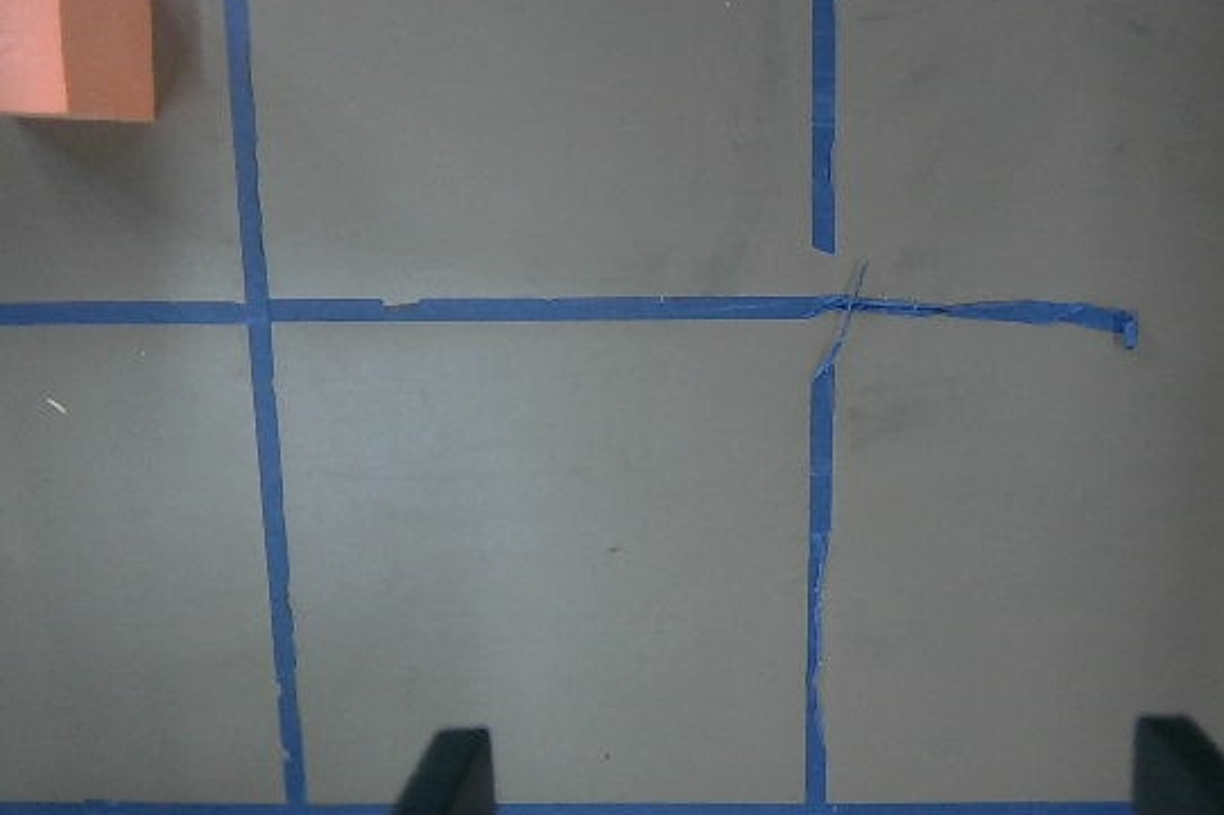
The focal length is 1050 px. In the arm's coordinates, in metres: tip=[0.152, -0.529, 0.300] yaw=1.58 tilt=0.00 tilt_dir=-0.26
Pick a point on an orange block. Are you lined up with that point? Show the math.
Orange block: at (73, 3)
Spot straight below the gripper: (762, 425)
Offset right in the picture ≈ -0.250 m
Offset up in the picture ≈ 0.173 m
Picture right, in the arm's axes = (cos(yaw), sin(yaw)) = (cos(1.58), sin(1.58)) = (-0.009, 1.000)
Picture up, in the arm's axes = (-sin(yaw), cos(yaw)) = (-1.000, -0.009)
Move = offset right × picture right + offset up × picture up = -0.250 × (-0.009, 1.000) + 0.173 × (-1.000, -0.009) = (-0.171, -0.252) m
Goal = tip + move = (0.152, -0.529) + (-0.171, -0.252) = (-0.019, -0.781) m
Distance to move = √((-0.171)² + (-0.252)²) = 0.305 m
Lined up (within 0.02 m)? 0.305 ≥ 0.02, so no
